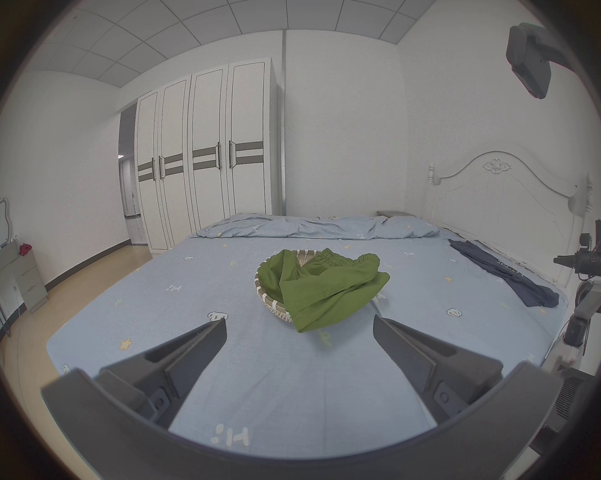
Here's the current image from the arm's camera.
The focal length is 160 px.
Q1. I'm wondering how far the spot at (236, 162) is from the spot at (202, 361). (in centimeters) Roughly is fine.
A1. Somewhere around 151 cm.

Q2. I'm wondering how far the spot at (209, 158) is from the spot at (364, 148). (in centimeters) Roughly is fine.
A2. Somewhere around 167 cm.

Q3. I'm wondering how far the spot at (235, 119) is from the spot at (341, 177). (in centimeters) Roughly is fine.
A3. Somewhere around 127 cm.

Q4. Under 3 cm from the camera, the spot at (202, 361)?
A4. Nope

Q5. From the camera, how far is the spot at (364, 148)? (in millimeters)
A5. It's 1687 mm away.

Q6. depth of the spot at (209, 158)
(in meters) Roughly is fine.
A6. 1.25 m or so.

